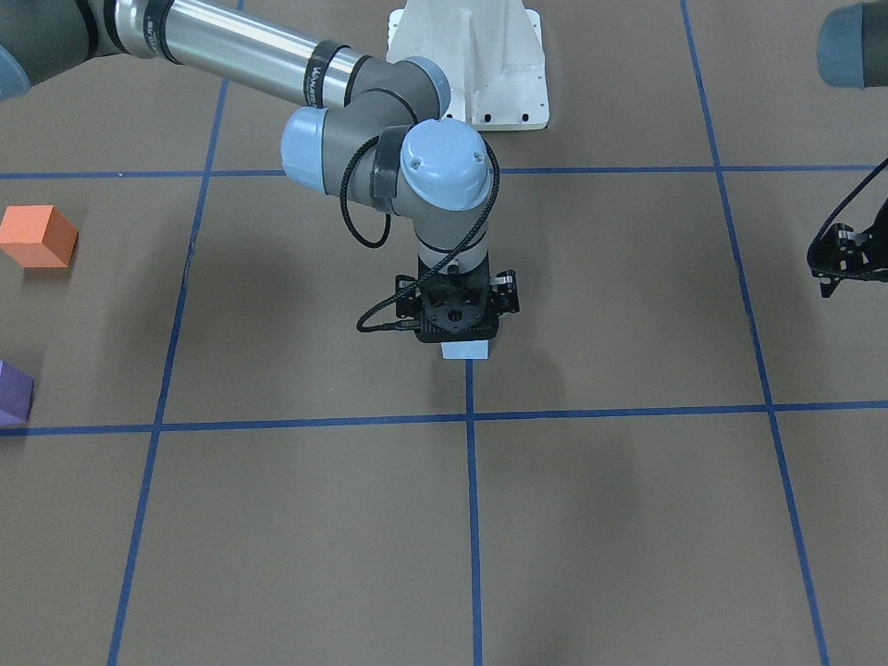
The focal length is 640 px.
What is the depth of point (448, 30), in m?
0.94
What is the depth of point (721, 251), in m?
0.96
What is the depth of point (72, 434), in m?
0.80
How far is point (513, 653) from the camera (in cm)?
72.2
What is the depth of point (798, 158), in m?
1.04
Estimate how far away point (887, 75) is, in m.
0.57
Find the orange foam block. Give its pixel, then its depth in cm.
(34, 236), 84.3 cm
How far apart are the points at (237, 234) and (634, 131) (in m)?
0.64
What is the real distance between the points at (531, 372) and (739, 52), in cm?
72.2
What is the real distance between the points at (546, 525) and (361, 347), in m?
0.34
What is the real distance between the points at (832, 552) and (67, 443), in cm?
95.4
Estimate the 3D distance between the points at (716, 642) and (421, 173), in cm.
61.3
